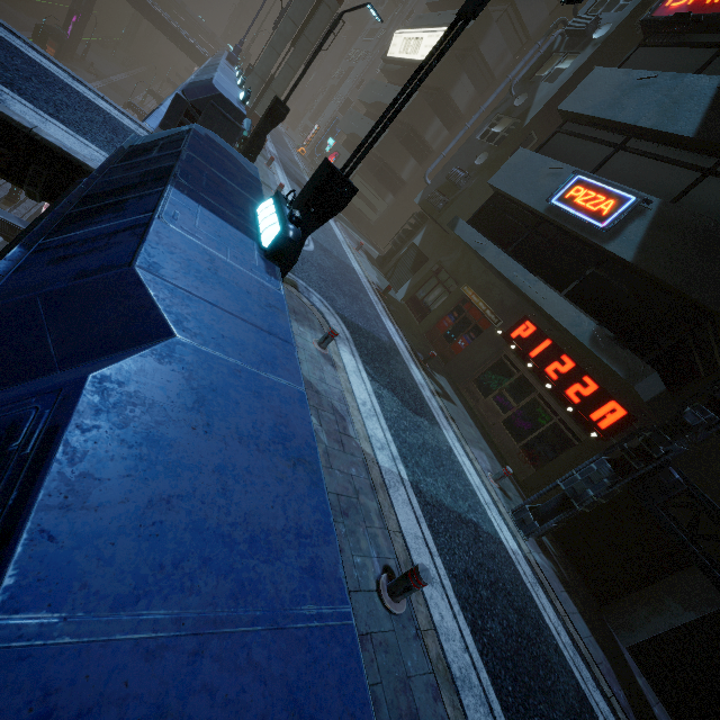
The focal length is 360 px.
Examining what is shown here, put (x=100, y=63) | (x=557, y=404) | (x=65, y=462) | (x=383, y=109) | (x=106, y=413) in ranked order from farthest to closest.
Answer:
(x=100, y=63)
(x=383, y=109)
(x=557, y=404)
(x=106, y=413)
(x=65, y=462)

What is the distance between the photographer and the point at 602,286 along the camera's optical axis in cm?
911

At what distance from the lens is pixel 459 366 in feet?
48.0

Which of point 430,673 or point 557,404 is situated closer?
point 430,673

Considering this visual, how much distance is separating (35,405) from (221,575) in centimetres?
95

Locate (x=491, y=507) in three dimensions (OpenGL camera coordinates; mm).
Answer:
(3132, -3535, -8602)

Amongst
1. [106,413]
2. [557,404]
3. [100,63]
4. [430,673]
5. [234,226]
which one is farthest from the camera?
[100,63]

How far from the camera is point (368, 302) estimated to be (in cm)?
1430

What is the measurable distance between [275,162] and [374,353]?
18278 mm

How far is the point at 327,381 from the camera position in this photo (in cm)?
728

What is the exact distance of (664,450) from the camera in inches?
295

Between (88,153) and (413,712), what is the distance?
10077mm

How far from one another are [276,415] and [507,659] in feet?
18.8

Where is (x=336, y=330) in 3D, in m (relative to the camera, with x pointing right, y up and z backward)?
(-0.51, 0.65, -7.89)

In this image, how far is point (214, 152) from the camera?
210 inches

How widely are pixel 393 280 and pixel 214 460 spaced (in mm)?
19608

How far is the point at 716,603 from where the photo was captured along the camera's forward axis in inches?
296

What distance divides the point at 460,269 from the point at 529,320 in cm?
496

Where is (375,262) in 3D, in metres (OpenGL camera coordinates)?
(0.94, 6.04, -22.33)

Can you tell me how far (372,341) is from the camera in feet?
36.7

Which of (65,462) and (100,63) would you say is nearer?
(65,462)

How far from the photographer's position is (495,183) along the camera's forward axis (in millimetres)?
12898

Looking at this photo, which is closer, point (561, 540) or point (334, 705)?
point (334, 705)
